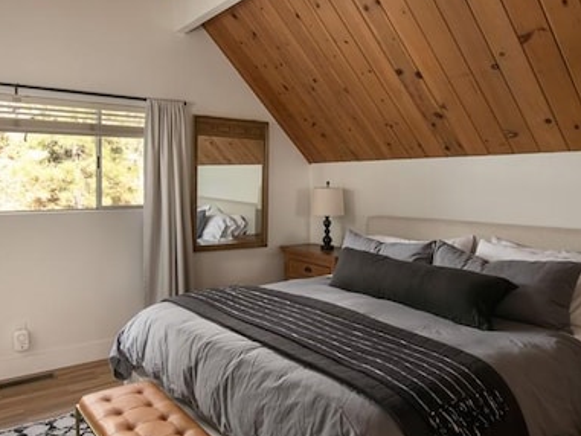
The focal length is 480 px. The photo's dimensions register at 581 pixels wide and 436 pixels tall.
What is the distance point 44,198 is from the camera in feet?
11.5

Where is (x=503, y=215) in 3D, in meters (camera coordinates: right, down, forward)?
(1.45, -0.02, 3.33)

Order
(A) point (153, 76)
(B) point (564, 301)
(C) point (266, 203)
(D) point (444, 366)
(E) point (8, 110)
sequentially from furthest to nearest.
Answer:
1. (C) point (266, 203)
2. (A) point (153, 76)
3. (E) point (8, 110)
4. (B) point (564, 301)
5. (D) point (444, 366)

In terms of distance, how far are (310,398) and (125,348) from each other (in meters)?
1.42

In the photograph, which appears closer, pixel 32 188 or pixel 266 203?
pixel 32 188

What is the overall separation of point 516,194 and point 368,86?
4.11 ft

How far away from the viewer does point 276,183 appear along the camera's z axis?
4.67 meters

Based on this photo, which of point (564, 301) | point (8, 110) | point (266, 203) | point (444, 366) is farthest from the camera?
point (266, 203)

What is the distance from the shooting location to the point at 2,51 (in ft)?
10.5

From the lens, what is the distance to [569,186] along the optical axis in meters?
3.01

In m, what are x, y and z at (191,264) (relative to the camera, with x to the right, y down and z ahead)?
(-0.84, 0.38, 4.08)

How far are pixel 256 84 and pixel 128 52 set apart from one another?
3.85ft

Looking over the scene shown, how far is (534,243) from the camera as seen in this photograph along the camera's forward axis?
3082mm

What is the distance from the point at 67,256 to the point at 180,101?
1.52 m

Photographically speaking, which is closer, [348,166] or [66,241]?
[66,241]

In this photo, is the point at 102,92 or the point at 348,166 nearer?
the point at 102,92

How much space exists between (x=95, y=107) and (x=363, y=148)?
7.25ft

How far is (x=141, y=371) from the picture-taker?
2.62 meters

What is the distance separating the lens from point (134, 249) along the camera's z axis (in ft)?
12.8

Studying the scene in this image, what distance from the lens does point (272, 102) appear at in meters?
4.46

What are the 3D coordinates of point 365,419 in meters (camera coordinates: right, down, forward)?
(0.22, 0.61, 1.52)

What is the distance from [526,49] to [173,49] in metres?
2.70

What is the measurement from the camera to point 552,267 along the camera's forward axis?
8.00ft
